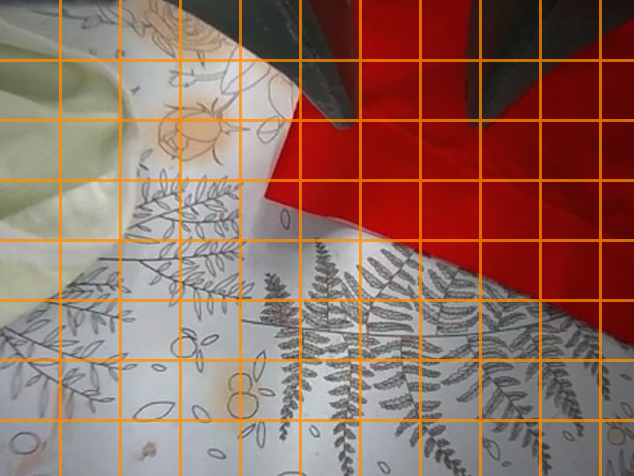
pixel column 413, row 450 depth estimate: 21.7 centimeters
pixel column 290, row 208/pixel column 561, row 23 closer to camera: Pixel column 561, row 23
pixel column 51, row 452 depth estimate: 18.8 centimeters
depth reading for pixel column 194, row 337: 20.3 centimeters
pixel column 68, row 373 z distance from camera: 19.2 centimeters
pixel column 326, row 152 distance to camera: 21.8 centimeters
